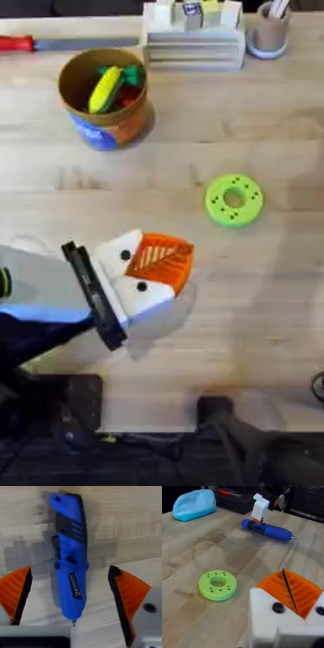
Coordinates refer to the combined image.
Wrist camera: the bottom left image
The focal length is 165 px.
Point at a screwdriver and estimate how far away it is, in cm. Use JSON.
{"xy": [69, 553], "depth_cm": 23.5}
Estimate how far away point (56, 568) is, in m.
0.246
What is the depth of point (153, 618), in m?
0.144
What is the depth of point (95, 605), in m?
0.335
